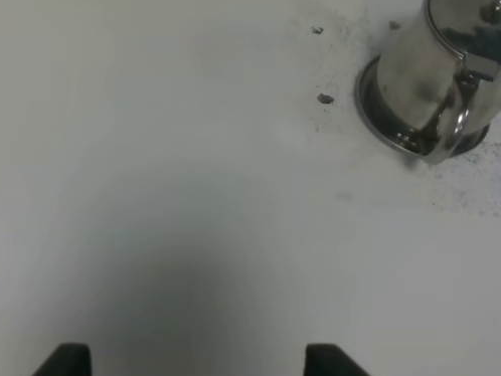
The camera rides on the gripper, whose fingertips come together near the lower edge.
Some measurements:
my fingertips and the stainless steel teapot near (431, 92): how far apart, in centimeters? approx. 31.2 cm
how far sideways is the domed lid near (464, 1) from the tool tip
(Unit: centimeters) 16.0 cm to the right
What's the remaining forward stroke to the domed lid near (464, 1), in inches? approx. 10.8 in
